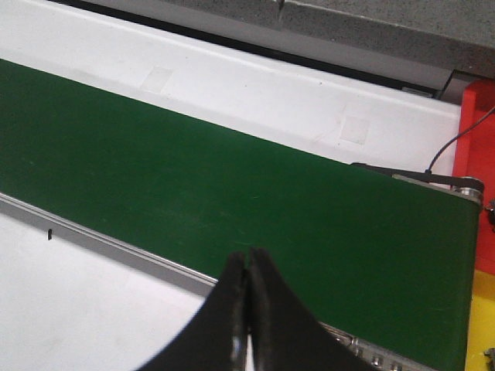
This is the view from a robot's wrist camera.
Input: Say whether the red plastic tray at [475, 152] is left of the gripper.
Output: No
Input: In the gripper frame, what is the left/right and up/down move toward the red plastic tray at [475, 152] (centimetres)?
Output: right by 26.2, down by 6.0
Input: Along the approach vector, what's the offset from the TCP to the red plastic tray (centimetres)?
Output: 33.2
